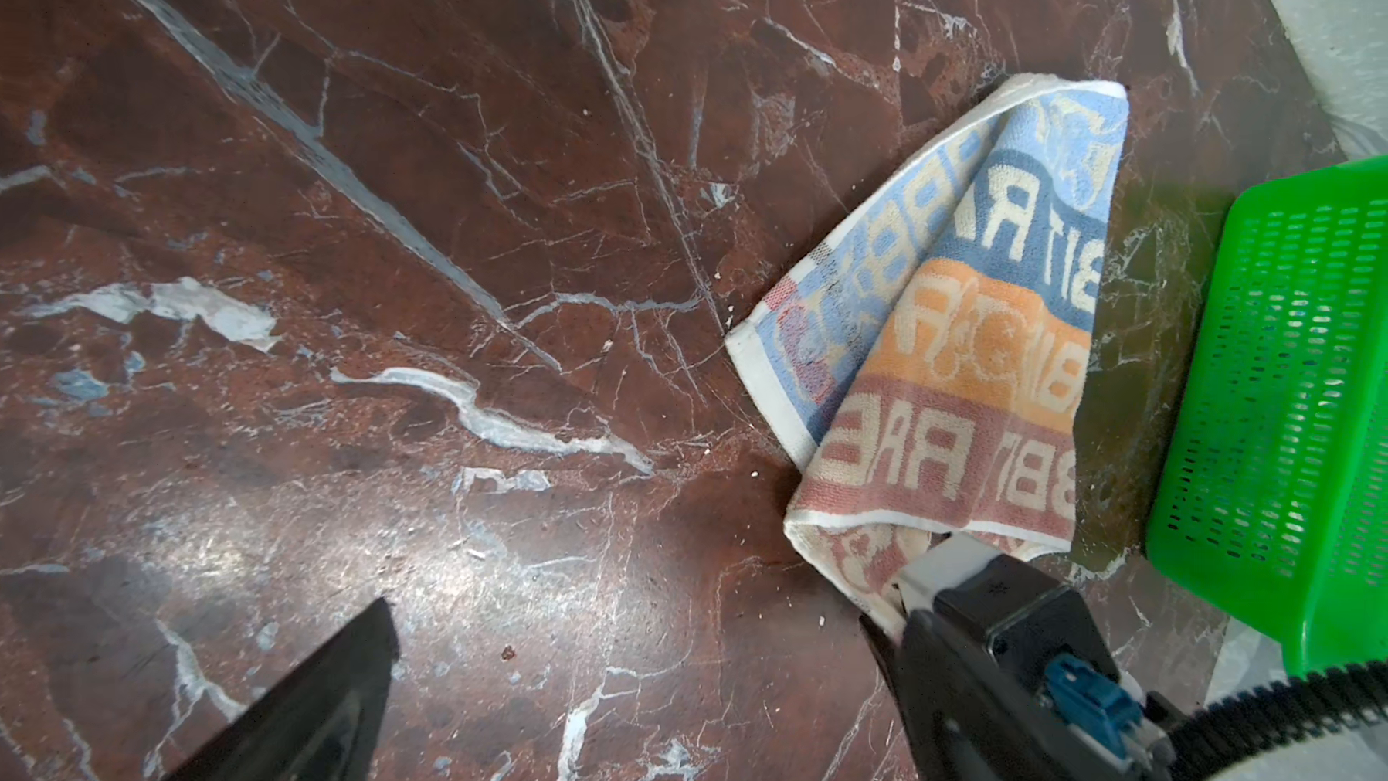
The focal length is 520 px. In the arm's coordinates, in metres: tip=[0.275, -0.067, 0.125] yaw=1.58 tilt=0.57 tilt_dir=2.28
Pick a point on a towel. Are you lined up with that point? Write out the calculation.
Towel: at (911, 354)
Going straight down, the gripper lands at: (503, 454)
Error right in the picture ~ 0.199 m
Error up in the picture ~ 0.027 m
Picture right, in the arm's axes = (cos(yaw), sin(yaw)) = (cos(1.58), sin(1.58)) = (-0.009, 1.000)
Picture up, in the arm's axes = (-sin(yaw), cos(yaw)) = (-1.000, -0.009)
Move = error right * picture right + error up * picture up = 0.199 * (-0.009, 1.000) + 0.027 * (-1.000, -0.009) = (-0.029, 0.199) m
Goal = tip + move = (0.275, -0.067) + (-0.029, 0.199) = (0.246, 0.132) m
Length of the move = sqrt((-0.029)**2 + 0.199**2) = 0.201 m
Lined up (within 0.02 m)? 0.201 >= 0.02, so no
